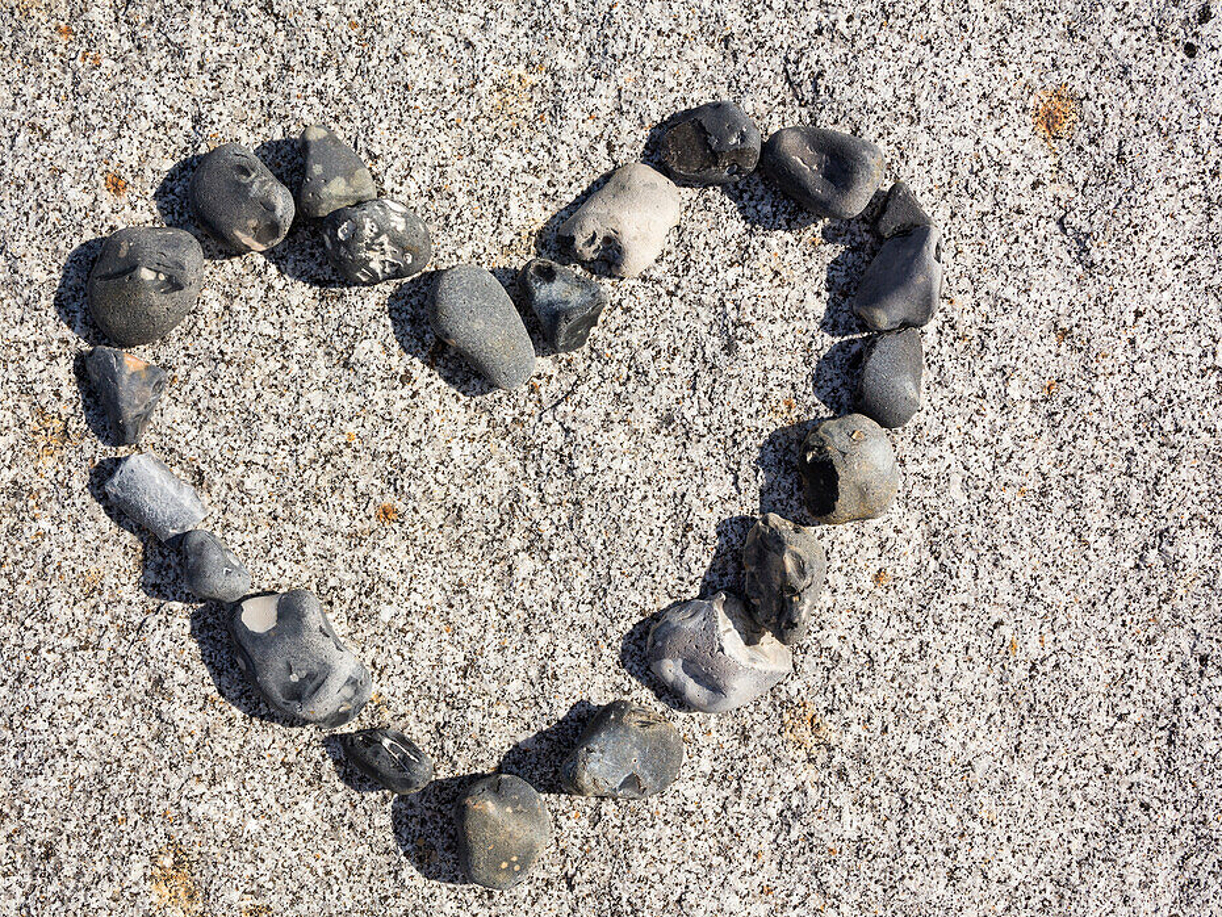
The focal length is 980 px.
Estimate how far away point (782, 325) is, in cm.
40.9
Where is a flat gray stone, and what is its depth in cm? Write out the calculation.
Position in the image: (482, 325)
Endpoints: (443, 271), (524, 384)
Size in pixels = sqrt((524 - 443)**2 + (384 - 271)**2) = 139 px
Actual size ~ 5.4 cm
Depth = focal length * actual size / size in pixels = 980 * 5.4 / 139 = 38.1 cm
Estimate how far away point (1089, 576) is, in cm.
41.8
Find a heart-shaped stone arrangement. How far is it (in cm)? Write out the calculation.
Position in the image: (501, 350)
Endpoints: (120, 465), (917, 397)
Size in pixels = sqrt((917 - 120)**2 + (465 - 397)**2) = 800 px
Actual size ~ 31.6 cm
Depth = focal length * actual size / size in pixels = 980 * 31.6 / 800 = 38.7 cm
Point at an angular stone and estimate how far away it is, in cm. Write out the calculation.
Position in the image: (715, 654)
Endpoints: (648, 635), (787, 674)
Size in pixels = sqrt((787 - 648)**2 + (674 - 635)**2) = 144 px
Actual size ~ 5.8 cm
Depth = focal length * actual size / size in pixels = 980 * 5.8 / 144 = 39.5 cm
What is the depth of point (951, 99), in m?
0.411
